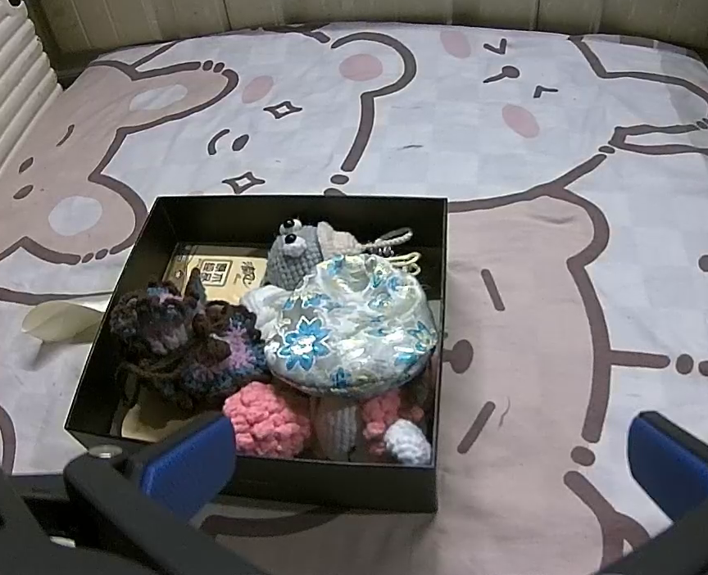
> How far into the scene is pixel (301, 283), counting from the camera?
1) 1078 millimetres 2) 336 millimetres 3) 731 millimetres 4) 495 millimetres
2
> pixel (142, 129) further than 1100 millimetres from cam
1) No 2) Yes
1
> How far into the scene is pixel (592, 304), counting from the camera?
1) 764 millimetres 2) 380 millimetres
2
